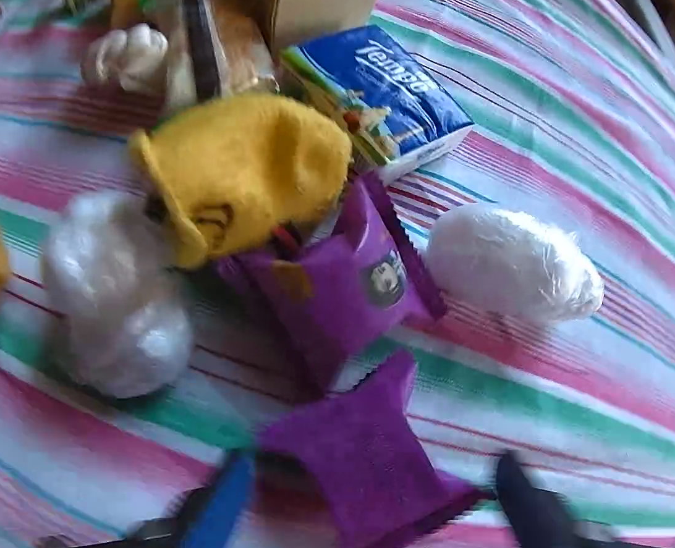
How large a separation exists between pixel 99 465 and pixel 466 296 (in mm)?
151

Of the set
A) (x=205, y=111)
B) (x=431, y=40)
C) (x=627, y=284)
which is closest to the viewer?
(x=205, y=111)

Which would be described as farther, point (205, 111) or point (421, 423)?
point (421, 423)

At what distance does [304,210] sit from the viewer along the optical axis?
11.1 centimetres

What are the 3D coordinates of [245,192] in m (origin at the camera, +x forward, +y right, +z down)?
(0.092, -0.023, -0.021)

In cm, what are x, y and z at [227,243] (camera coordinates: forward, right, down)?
(10.1, -3.0, -0.9)

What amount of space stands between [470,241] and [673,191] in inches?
8.75

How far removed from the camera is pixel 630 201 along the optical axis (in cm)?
18.2

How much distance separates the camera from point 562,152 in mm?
180

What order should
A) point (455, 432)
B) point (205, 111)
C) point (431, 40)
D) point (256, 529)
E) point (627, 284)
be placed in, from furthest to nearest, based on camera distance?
1. point (431, 40)
2. point (627, 284)
3. point (455, 432)
4. point (256, 529)
5. point (205, 111)

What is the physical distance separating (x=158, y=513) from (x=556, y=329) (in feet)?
0.598

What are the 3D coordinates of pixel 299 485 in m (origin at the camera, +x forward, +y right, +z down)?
(0.118, -0.015, 0.073)

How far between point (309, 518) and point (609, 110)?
304mm

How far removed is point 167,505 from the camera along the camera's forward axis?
108 millimetres

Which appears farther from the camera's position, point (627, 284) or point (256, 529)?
point (627, 284)

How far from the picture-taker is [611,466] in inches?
5.34

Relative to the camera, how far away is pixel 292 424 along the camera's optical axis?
111mm

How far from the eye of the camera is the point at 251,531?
110 millimetres

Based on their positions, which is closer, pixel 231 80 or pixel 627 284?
pixel 231 80

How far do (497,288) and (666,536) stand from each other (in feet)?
0.717

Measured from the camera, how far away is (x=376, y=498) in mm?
92

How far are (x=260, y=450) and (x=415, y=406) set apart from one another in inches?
2.32

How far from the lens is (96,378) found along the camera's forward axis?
0.103 metres
